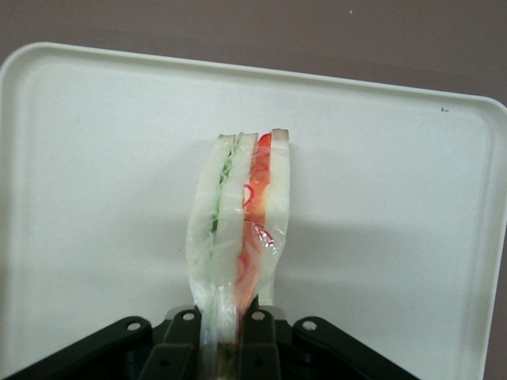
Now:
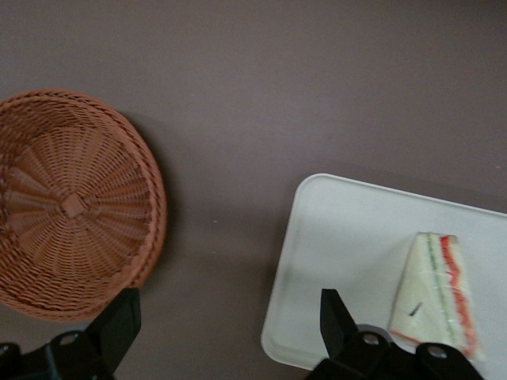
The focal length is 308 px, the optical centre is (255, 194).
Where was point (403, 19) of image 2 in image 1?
out of view
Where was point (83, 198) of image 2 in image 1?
out of view
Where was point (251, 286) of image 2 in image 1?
out of view
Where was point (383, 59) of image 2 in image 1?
out of view
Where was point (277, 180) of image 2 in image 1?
out of view
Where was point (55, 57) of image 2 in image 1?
out of view
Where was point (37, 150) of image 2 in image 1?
out of view
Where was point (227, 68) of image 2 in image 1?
out of view
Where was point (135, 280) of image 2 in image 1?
out of view
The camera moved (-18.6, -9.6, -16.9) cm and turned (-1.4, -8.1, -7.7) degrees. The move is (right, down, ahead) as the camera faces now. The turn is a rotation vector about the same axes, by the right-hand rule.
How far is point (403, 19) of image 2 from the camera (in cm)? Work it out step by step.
Match in image 1: out of view, so can't triangulate
Estimated depth ≈ 37.8 cm
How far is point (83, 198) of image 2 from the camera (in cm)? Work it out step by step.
Match in image 1: out of view, so can't triangulate
Estimated depth ≈ 42.1 cm
